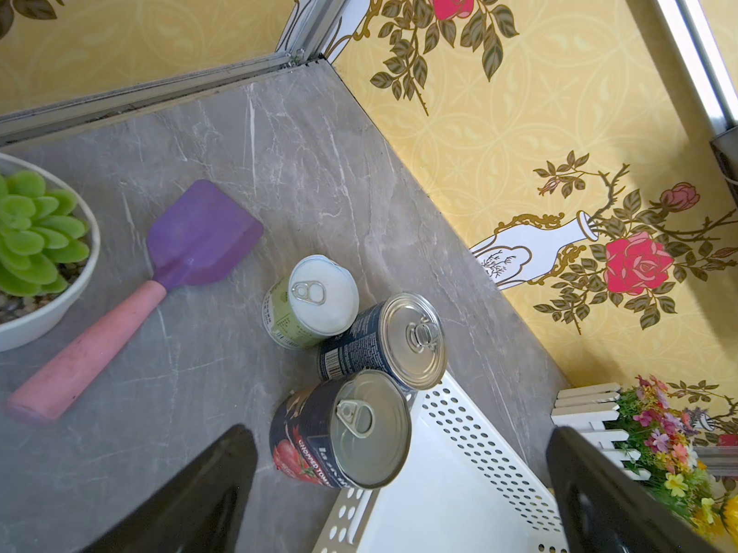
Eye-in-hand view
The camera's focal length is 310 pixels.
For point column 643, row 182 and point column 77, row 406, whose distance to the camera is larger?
Point column 643, row 182
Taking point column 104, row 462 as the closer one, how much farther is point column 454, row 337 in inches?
10.7 in
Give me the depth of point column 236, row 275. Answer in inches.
12.6 in
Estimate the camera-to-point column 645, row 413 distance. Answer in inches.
19.6 in
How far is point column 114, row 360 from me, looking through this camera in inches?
9.7 in
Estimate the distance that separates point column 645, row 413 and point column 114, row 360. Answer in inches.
28.7 in
